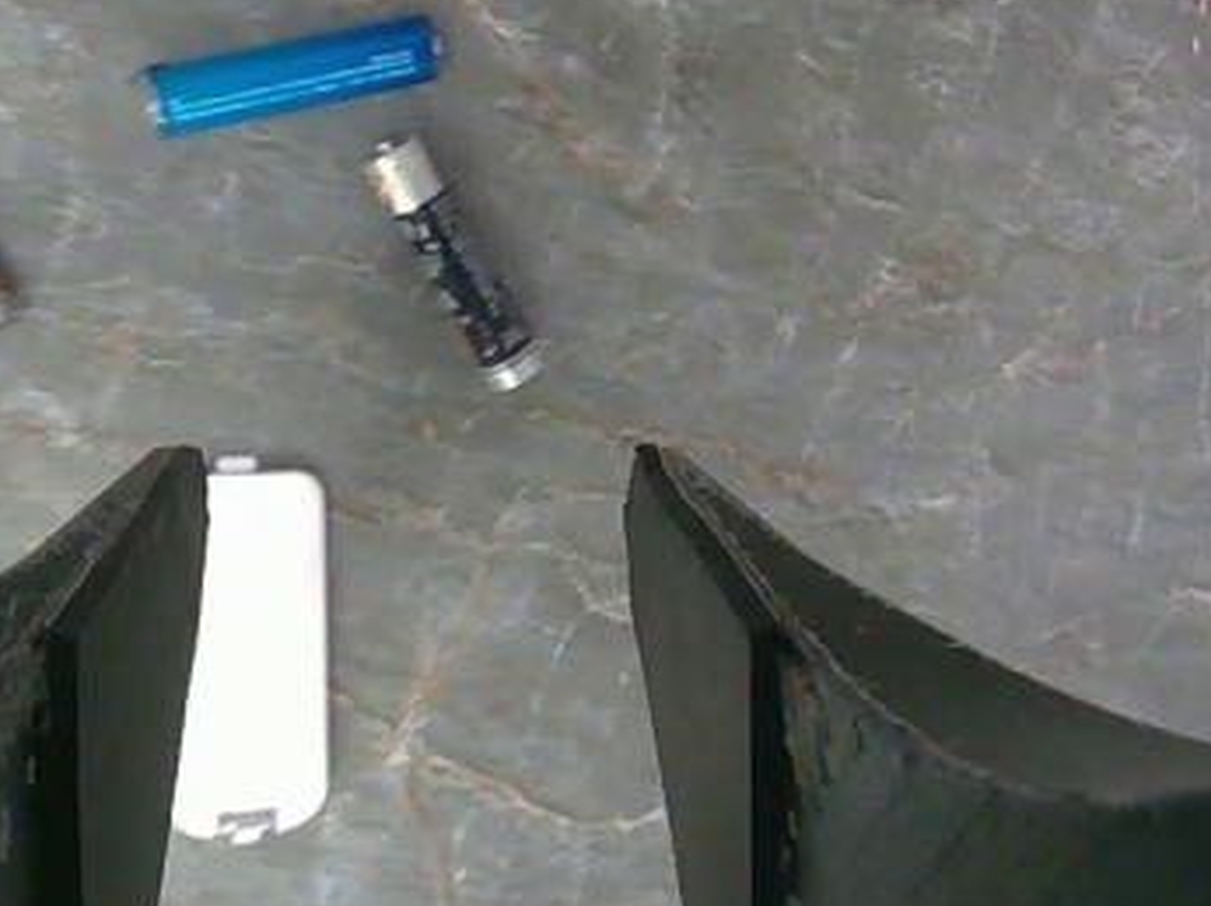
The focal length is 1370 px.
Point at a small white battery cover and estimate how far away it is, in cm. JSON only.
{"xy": [257, 645], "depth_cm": 22.3}
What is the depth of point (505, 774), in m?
0.24
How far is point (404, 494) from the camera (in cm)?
22.6
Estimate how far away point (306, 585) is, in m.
0.22
